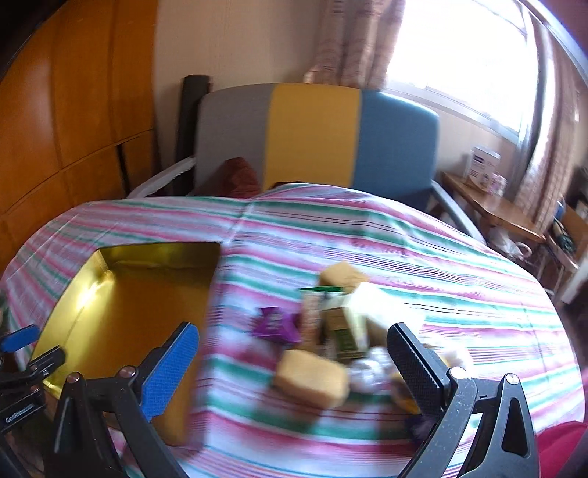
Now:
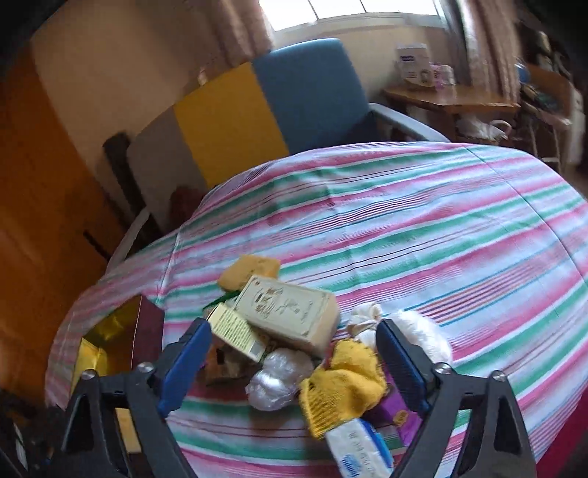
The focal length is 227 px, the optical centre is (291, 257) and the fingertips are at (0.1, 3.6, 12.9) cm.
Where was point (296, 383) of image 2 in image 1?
[390, 374]
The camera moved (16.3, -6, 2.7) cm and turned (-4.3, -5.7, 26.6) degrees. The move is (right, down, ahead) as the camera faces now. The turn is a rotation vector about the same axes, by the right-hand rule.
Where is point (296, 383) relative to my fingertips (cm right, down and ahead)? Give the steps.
Match in image 1: (390, 374)
Lens distortion: too large to triangulate
Depth by eye ≈ 17.1 cm
Right of the camera ≈ 0.4 cm
Down from the camera ≈ 10.7 cm
From the fingertips = (right, down, depth) − fingertips = (0.4, 10.7, 17.1) − (0.1, 3.6, 12.9) = (0.3, 7.1, 4.2) cm
Is that point where the fingertips would close? no
